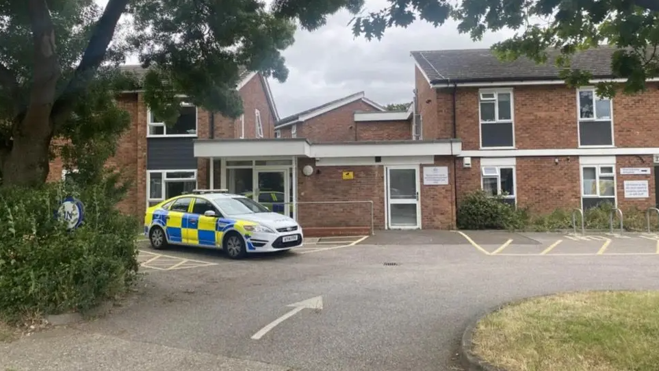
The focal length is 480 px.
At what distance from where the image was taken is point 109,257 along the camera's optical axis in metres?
5.94

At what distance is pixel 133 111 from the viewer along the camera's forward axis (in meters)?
17.5

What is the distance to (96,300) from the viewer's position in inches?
228

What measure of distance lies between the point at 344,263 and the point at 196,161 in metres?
9.44

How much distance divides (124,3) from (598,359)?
7444mm

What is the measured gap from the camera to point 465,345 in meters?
4.36

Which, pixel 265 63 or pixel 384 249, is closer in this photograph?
pixel 265 63

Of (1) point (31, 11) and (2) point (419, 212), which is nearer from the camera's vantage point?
(1) point (31, 11)

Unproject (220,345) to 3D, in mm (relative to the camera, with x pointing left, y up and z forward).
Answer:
(1079, -1574, 4680)

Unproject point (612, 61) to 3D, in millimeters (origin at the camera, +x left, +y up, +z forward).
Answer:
(-3196, 1404, 5371)

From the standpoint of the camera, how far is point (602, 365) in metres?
3.80

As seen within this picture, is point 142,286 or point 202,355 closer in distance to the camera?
point 202,355

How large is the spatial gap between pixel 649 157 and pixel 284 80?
1453 cm

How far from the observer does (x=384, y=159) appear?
15.9 meters

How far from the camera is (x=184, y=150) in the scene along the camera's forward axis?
1728 centimetres

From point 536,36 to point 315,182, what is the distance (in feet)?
33.6

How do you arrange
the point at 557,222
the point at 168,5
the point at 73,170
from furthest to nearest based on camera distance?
1. the point at 557,222
2. the point at 73,170
3. the point at 168,5

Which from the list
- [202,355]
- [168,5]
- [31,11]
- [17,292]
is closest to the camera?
[202,355]

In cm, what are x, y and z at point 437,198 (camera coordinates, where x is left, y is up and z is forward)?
(-357, -42, 1566)

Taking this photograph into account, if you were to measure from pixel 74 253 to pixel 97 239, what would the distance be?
12.9 inches

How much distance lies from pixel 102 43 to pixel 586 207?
16308mm

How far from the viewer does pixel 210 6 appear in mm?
8359

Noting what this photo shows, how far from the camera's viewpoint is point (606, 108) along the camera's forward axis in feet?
57.2
